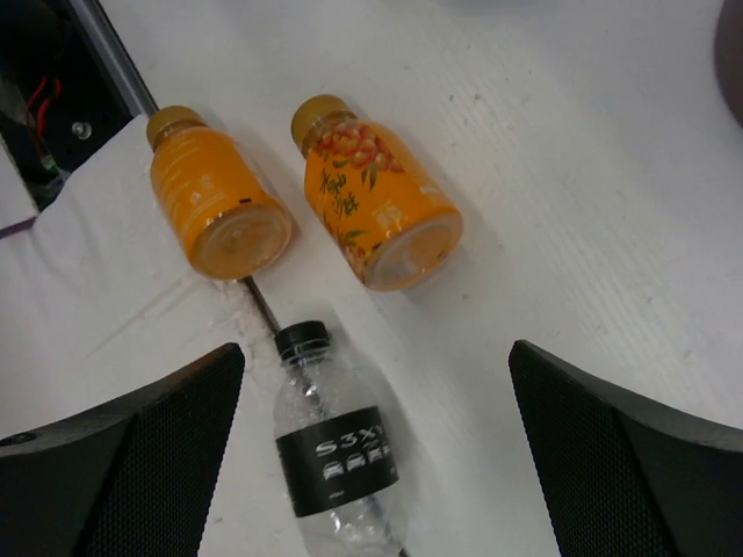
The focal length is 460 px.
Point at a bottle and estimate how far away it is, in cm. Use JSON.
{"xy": [392, 225], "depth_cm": 21.3}
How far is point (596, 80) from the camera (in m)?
0.260
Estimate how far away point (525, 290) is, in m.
0.267
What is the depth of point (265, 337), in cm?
30.4
